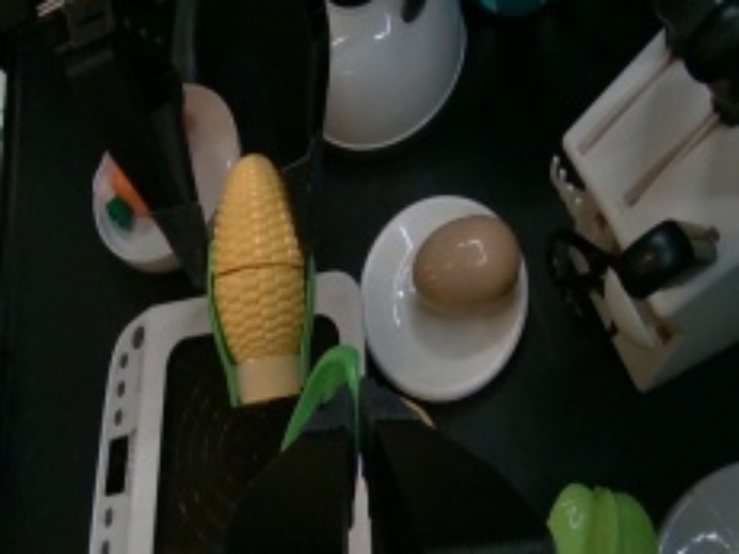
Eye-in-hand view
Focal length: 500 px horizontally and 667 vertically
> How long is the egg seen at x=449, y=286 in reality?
approx. 57 mm
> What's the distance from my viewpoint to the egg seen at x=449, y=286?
approx. 276 mm
